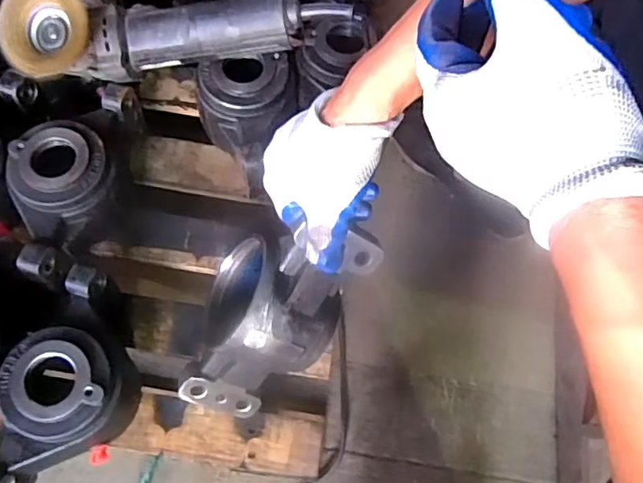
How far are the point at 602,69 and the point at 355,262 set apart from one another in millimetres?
278

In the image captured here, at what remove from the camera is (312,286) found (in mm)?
477

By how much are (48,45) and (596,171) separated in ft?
1.783

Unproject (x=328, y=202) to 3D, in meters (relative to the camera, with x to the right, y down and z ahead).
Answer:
(0.005, -0.029, 0.426)

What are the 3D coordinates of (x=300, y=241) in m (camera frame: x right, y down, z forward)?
(-0.018, 0.001, 0.456)

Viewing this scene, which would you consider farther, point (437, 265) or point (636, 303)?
point (437, 265)

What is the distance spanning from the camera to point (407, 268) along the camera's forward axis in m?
0.746

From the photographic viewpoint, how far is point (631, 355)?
0.199 metres

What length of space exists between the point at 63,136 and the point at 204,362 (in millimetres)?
275

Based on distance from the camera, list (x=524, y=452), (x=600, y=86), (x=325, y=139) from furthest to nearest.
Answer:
(x=524, y=452)
(x=325, y=139)
(x=600, y=86)

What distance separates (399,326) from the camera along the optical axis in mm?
724

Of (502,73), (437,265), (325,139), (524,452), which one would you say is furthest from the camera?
(437,265)

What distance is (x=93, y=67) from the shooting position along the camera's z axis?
0.595 metres

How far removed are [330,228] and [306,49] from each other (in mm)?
301

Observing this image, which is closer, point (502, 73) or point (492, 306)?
point (502, 73)

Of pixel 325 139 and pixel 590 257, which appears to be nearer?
pixel 590 257

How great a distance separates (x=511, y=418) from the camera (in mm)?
686

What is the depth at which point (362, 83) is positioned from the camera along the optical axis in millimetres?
394

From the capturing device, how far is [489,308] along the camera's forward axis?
0.736 meters

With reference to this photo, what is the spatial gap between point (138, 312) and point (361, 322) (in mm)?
283

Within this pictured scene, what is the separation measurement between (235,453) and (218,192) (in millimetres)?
303

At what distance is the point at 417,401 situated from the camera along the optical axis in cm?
68.5

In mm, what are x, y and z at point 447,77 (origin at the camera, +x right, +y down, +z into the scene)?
(58, -76, 268)
